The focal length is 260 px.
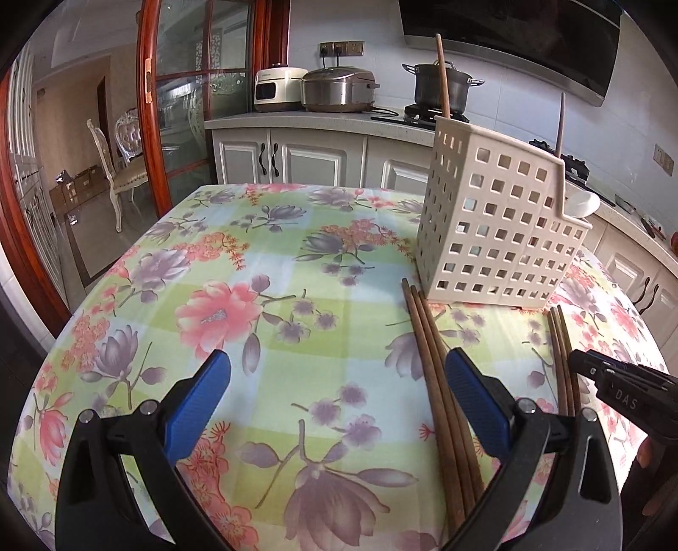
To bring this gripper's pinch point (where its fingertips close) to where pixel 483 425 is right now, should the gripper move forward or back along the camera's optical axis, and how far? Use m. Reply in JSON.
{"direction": "back", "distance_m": 0.060}

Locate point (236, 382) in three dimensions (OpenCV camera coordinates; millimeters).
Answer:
(-67, 68, 153)

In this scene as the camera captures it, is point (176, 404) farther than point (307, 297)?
No

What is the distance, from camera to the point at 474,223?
0.164 meters

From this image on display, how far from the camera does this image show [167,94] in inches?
30.79

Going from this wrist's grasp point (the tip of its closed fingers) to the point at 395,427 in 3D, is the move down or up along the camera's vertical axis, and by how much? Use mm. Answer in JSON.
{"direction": "down", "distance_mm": 54}

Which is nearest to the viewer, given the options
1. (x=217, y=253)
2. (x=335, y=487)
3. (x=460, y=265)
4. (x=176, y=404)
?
(x=176, y=404)

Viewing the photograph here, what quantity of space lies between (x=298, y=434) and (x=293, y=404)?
2.0 cm

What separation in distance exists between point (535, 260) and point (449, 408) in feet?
0.465

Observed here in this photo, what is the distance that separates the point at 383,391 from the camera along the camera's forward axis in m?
0.155

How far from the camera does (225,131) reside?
0.912 meters

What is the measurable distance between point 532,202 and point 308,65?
1509mm

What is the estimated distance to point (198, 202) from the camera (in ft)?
1.232

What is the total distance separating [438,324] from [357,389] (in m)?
0.090

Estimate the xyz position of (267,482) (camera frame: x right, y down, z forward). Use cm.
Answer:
(-3.8, 10.9, 10.5)

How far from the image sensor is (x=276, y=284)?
0.755ft

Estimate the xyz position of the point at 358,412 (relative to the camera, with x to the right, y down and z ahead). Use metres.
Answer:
(0.013, 0.080, 0.144)

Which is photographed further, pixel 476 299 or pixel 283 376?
pixel 476 299

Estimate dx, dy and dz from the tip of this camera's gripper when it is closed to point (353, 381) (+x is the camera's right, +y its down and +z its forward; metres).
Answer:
(0.010, 0.031, 0.030)

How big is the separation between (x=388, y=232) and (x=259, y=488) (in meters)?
0.290

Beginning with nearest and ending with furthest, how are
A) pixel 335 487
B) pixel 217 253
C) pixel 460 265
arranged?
1. pixel 335 487
2. pixel 460 265
3. pixel 217 253

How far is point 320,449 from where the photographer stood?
4.90 inches

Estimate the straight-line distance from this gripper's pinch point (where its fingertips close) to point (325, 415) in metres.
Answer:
0.048

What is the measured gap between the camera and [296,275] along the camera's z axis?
0.791ft

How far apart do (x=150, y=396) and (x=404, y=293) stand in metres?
0.222

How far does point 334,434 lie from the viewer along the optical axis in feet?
0.432

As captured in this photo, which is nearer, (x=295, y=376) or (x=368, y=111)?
(x=295, y=376)
